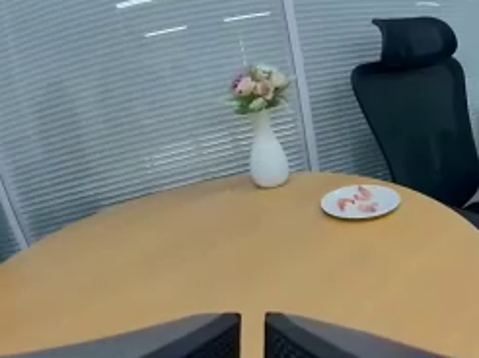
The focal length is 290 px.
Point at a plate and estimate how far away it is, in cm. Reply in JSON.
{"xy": [363, 203], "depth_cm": 56.7}
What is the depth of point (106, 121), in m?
0.907
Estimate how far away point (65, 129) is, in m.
0.883
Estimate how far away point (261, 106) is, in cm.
68.4
